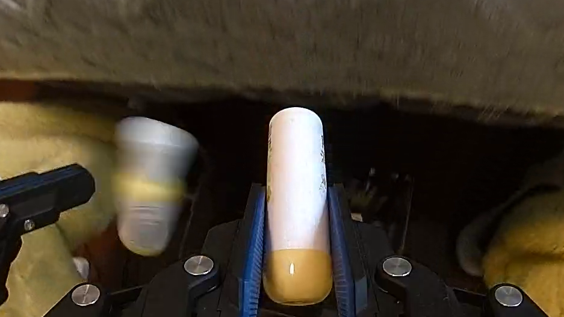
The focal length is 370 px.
1. Locate a white tube and estimate the distance from the camera (centimetres).
(297, 174), 11 cm
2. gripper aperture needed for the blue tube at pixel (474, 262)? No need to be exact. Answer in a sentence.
I don't see the blue tube anywhere in the frame.
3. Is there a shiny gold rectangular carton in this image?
No
